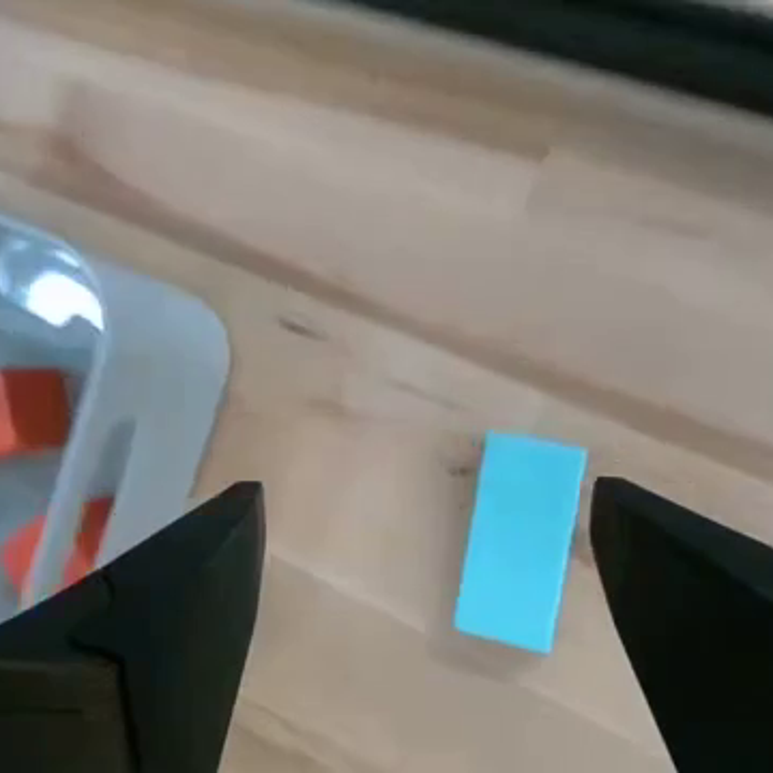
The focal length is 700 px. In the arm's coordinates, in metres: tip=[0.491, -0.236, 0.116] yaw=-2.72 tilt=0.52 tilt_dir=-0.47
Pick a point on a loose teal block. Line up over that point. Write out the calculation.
Loose teal block: at (522, 540)
Spot straight below the gripper: (522, 462)
Gap right in the image ~ 0.001 m
Gap up in the image ~ -0.023 m
Image right, in the arm's axes = (cos(yaw), sin(yaw)) = (cos(-2.72), sin(-2.72)) = (-0.912, -0.409)
Image up, in the arm's axes = (-sin(yaw), cos(yaw)) = (0.409, -0.912)
Move = gap right * image right + gap up * image up = 0.001 * (-0.912, -0.409) + (-0.023) * (0.409, -0.912) = (-0.010, 0.021) m
New position = tip + move = (0.491, -0.236) + (-0.010, 0.021) = (0.481, -0.215) m
Distance to move = sqrt((-0.010)**2 + 0.021**2) = 0.023 m
Lined up to begin with (within 0.02 m)? 0.023 >= 0.02, so no
